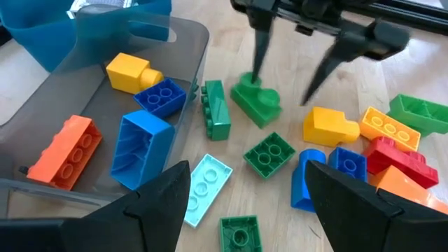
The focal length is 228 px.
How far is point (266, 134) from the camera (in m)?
0.270
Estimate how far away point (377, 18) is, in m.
0.466
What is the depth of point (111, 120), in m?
0.255
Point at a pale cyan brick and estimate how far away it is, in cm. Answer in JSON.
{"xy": [206, 183], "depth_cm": 21.6}
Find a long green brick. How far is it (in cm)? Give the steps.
Position in the image: (215, 108)
Edge pixels: (210, 80), (220, 140)
Size in pixels = √((220 - 210)² + (140 - 80)²) = 61 px
Physical size ≈ 7.0 cm
Depth = focal length × physical size / size in pixels = 228 × 7.0 / 61 = 26.2 cm
